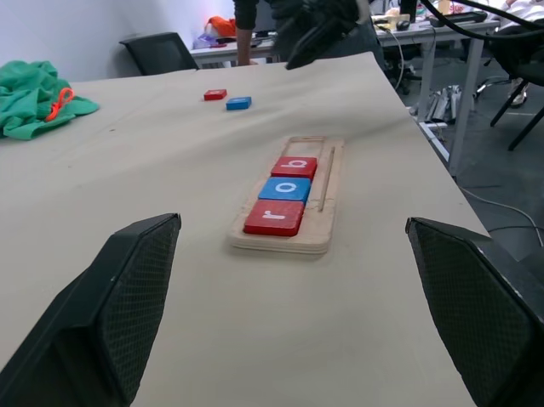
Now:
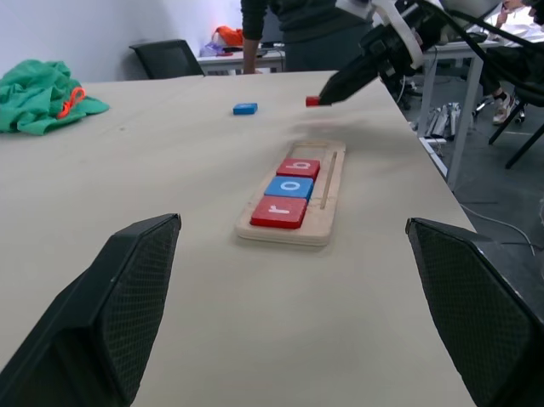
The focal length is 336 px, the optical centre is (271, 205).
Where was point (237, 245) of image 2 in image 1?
[231, 254]
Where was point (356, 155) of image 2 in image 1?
[355, 150]
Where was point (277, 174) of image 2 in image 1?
[272, 175]
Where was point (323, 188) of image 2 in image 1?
[320, 188]
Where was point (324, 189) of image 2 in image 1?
[322, 189]
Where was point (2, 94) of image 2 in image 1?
out of view
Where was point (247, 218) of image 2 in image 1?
[240, 226]
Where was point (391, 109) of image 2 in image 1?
[390, 97]
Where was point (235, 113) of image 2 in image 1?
[228, 108]
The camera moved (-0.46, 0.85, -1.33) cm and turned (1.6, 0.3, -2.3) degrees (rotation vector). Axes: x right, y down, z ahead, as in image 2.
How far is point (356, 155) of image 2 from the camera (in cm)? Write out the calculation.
Same point in image 1: (355, 150)
Lens distortion: small
Without the rotation = (355, 150) rotated by (-1.6, -0.3, 2.3) degrees = (355, 163)
Shift in y = 163 − 155 = 8 px, too small to triangulate
Depth ≈ 30.2 cm
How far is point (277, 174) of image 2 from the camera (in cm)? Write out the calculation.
Same point in image 1: (272, 175)
Lens distortion: small
Without the rotation = (272, 175) rotated by (-1.6, -0.3, 2.3) degrees = (271, 184)
Shift in y = 184 − 174 = 10 px
Pixels from centre = 184 − 205 = -21 px
Depth = (focal length × move down − pixels from centre × move ahead) ÷ shift = (336 × 0.85 − (-21) × (-1.33)) ÷ 10 = (285.6 − 27.93) ÷ 10 = 257.67 ÷ 10 = 25.8 cm
